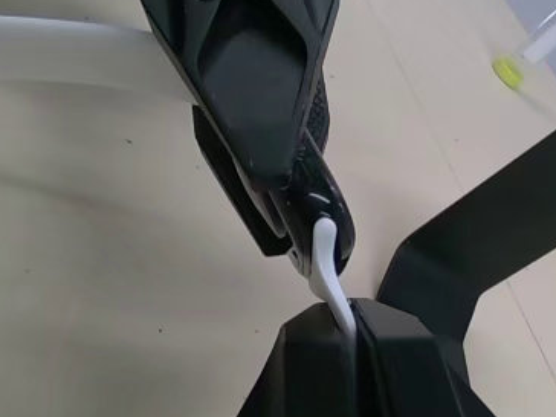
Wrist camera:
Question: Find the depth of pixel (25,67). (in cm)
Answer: 9.6 cm

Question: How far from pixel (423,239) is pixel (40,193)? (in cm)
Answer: 15.1 cm

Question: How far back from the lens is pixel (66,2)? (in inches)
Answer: 10.0 in

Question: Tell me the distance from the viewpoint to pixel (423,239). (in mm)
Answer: 251 mm

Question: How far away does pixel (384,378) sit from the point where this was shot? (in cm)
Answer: 6.8 cm

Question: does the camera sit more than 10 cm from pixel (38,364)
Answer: yes

